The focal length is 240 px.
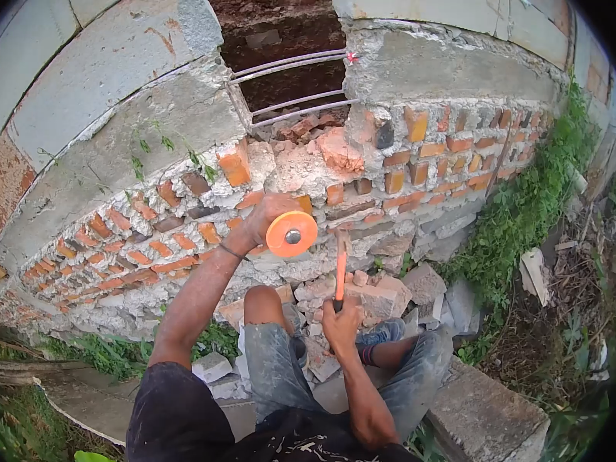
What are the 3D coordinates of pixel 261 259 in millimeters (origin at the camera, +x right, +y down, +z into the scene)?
(-157, 97, 793)

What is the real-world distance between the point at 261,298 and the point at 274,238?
235mm

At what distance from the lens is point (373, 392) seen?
372 mm

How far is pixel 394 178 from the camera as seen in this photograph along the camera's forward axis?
0.580 m

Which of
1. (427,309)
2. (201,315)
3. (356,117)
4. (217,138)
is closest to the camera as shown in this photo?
(201,315)

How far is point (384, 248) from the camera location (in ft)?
3.136

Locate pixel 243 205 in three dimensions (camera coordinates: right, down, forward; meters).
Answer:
(-0.144, -0.059, 0.518)

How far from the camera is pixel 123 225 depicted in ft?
1.517

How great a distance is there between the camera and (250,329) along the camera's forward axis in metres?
0.489

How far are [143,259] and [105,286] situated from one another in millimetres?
349

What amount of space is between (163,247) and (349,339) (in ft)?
1.770

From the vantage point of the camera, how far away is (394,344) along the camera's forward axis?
578 millimetres

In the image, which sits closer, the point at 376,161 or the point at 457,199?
the point at 376,161

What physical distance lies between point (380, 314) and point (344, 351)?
0.574m

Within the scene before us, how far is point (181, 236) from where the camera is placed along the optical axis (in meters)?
0.559

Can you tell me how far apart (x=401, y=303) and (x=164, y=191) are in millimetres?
1075

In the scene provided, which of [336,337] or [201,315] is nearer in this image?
[201,315]

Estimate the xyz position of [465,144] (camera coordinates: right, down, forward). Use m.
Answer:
(0.446, -0.245, 0.527)

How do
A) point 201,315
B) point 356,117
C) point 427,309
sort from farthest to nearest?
1. point 427,309
2. point 356,117
3. point 201,315

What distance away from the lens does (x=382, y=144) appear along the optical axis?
478 mm

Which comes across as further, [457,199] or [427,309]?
[427,309]

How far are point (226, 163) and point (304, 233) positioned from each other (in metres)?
0.212

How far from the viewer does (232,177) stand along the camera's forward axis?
1.483 ft
